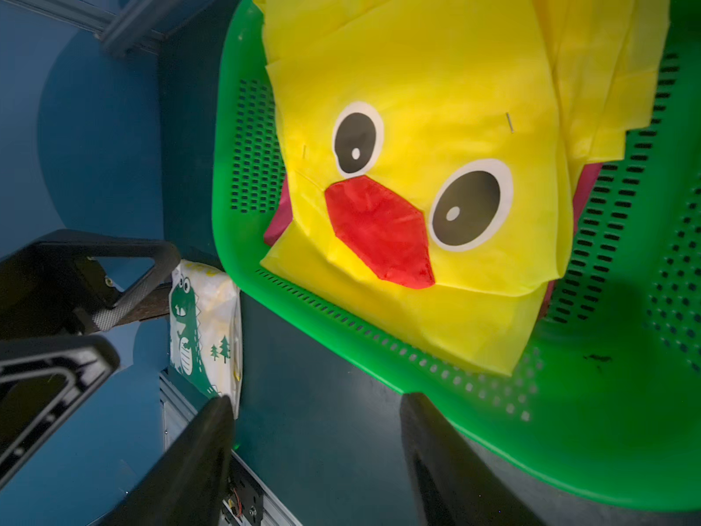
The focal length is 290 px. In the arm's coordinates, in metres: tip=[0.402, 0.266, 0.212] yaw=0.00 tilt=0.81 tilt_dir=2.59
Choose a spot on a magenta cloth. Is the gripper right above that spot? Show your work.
Magenta cloth: at (281, 220)
Where the gripper would land: (449, 323)
Error right in the picture ≈ -0.190 m
Error up in the picture ≈ 0.069 m
Picture right, in the arm's axes = (cos(yaw), sin(yaw)) = (cos(0.00), sin(0.00)) = (1.000, 0.000)
Picture up, in the arm's axes = (-sin(yaw), cos(yaw)) = (0.000, 1.000)
Move = error right × picture right + error up × picture up = -0.190 × (1.000, 0.000) + 0.069 × (0.000, 1.000) = (-0.190, 0.069) m
Goal = tip + move = (0.402, 0.266) + (-0.190, 0.069) = (0.212, 0.335) m
Distance to move = √((-0.190)² + 0.069²) = 0.202 m
Lined up (within 0.02 m)? 0.202 ≥ 0.02, so no
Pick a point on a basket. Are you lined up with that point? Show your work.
Basket: at (608, 415)
Where the gripper would land: (449, 323)
Error right in the picture ≈ 0.077 m
Error up in the picture ≈ -0.027 m
Picture right, in the arm's axes = (cos(yaw), sin(yaw)) = (cos(0.00), sin(0.00)) = (1.000, 0.000)
Picture up, in the arm's axes = (-sin(yaw), cos(yaw)) = (0.000, 1.000)
Move = error right × picture right + error up × picture up = 0.077 × (1.000, 0.000) + (-0.027) × (0.000, 1.000) = (0.077, -0.027) m
Goal = tip + move = (0.402, 0.266) + (0.077, -0.027) = (0.479, 0.239) m
Distance to move = √(0.077² + (-0.027)²) = 0.082 m
Lined up (within 0.02 m)? 0.082 ≥ 0.02, so no
